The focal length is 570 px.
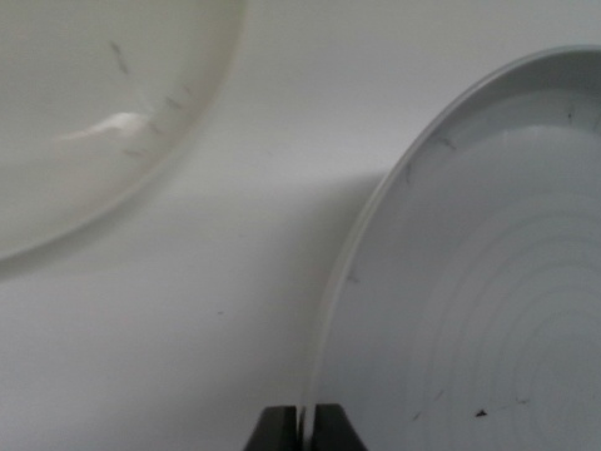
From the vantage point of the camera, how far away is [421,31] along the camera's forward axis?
18.2 centimetres

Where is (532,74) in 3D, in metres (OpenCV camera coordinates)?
(0.062, -0.041, 0.150)

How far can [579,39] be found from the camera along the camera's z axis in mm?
188

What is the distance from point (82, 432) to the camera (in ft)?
0.560

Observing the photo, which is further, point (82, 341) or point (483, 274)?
point (82, 341)

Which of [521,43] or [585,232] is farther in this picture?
[521,43]

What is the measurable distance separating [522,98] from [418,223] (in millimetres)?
48

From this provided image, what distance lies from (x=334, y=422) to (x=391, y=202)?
0.185 ft

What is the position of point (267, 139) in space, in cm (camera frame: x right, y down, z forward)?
(-1.0, -2.6, 17.4)

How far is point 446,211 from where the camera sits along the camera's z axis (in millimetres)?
141

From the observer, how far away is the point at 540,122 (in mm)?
154

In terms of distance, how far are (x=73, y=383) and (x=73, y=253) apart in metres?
0.037

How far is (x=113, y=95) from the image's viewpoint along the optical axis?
17.1 centimetres

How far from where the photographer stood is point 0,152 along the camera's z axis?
167 mm

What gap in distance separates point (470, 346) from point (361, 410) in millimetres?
34

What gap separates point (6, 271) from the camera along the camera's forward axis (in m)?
0.166
